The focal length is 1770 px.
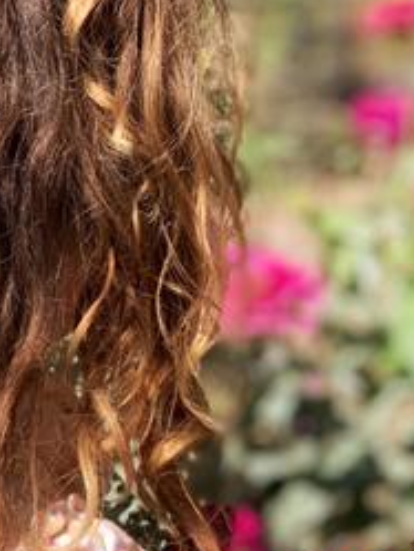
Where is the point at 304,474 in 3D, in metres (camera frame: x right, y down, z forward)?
(0.16, 0.33, 2.91)

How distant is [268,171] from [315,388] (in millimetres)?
2154

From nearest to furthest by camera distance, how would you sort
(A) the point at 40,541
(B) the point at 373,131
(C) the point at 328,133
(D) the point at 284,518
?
(A) the point at 40,541
(D) the point at 284,518
(B) the point at 373,131
(C) the point at 328,133

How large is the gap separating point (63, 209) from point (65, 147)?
0.12ft

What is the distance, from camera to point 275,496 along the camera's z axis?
2.90 m

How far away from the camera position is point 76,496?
103 cm

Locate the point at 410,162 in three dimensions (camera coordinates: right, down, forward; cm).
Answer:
(41, -23, 358)

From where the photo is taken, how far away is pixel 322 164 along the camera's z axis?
4.78 metres

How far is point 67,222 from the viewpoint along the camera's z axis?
104 centimetres

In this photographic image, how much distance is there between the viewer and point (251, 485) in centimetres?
291

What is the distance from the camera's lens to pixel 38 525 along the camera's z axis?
1.00m

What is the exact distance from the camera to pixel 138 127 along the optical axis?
1.07 m

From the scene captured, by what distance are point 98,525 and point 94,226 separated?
0.18m

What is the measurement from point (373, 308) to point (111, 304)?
223cm

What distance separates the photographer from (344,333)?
3.19m

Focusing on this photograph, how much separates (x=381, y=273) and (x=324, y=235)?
0.14 m

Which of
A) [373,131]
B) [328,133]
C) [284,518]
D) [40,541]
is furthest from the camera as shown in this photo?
[328,133]

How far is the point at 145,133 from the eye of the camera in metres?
1.07

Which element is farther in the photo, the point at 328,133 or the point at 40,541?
the point at 328,133

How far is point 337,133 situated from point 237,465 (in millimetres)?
2082

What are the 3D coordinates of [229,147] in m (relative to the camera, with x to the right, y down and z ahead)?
(0.02, -0.09, 1.28)

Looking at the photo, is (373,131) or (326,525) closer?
(326,525)

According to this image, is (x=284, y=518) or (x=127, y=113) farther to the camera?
(x=284, y=518)
